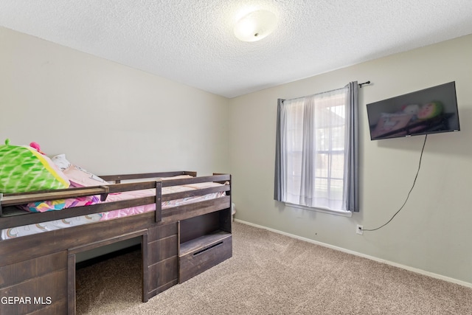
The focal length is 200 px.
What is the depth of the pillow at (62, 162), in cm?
193.5
